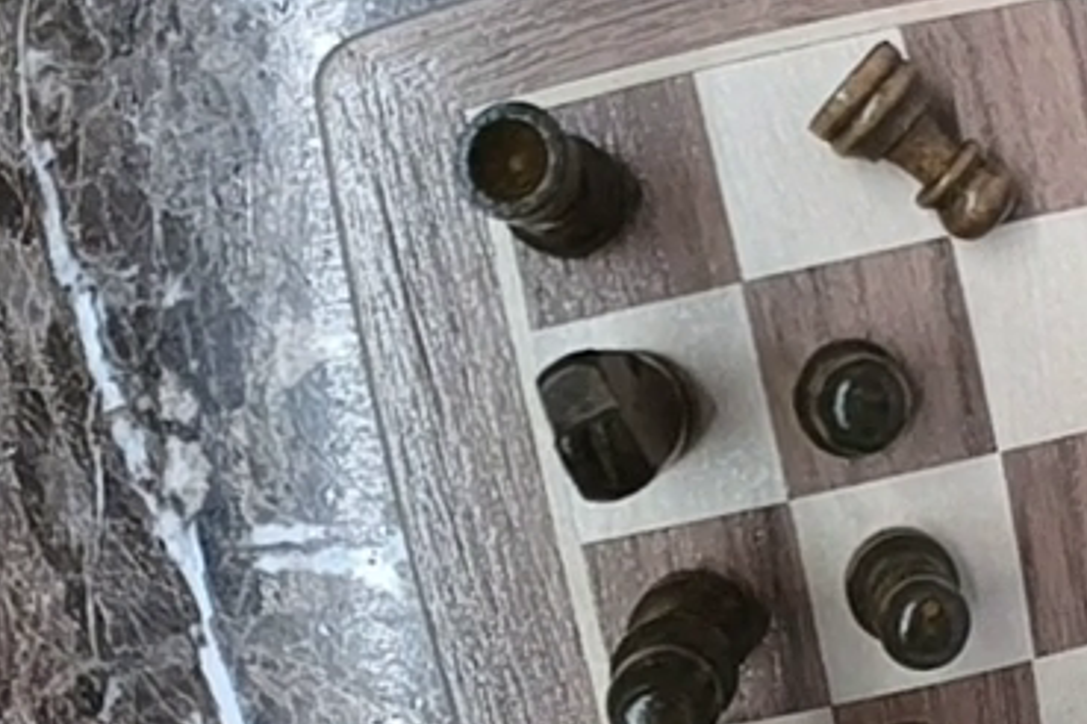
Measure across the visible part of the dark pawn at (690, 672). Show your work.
Real size ≈ 1.4 cm
Edge pixels: (622, 638), (733, 693)
Size in the image = √((733 - 622)² + (693 - 638)²) = 124 px
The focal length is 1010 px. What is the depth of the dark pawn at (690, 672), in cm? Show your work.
Distance = focal length × real size / size in the image = 1010 × 1.4 / 124 = 11.4 cm
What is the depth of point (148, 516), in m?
0.174
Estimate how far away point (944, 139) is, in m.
0.124
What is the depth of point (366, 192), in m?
0.143
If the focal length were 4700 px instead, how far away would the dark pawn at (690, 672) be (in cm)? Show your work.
Distance = focal length × real size / size in the image = 4700 × 1.4 / 124 = 53.1 cm
